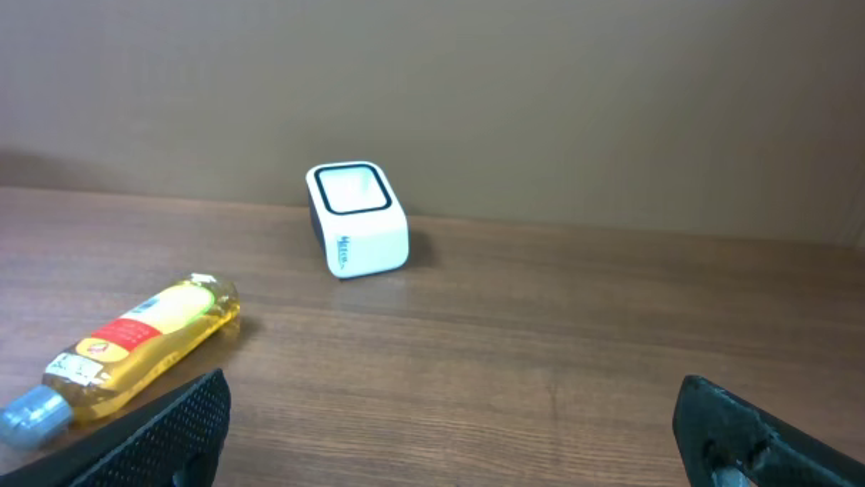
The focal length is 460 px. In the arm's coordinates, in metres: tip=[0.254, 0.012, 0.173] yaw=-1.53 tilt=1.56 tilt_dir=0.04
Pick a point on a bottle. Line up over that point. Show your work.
Bottle: at (103, 370)
Where the gripper would land: below the picture
Offset right in the picture ≈ -0.221 m
Offset up in the picture ≈ 0.157 m
Picture right, in the arm's axes = (cos(yaw), sin(yaw)) = (cos(-1.53), sin(-1.53)) = (0.041, -0.999)
Picture up, in the arm's axes = (-sin(yaw), cos(yaw)) = (0.999, 0.041)
Move = offset right × picture right + offset up × picture up = -0.221 × (0.041, -0.999) + 0.157 × (0.999, 0.041) = (0.148, 0.227) m
Target = tip + move = (0.254, 0.012) + (0.148, 0.227) = (0.402, 0.239) m
Length of the move = √(0.148² + 0.227²) = 0.271 m
Lined up before the move (within 0.02 m)? 0.271 ≥ 0.02, so no
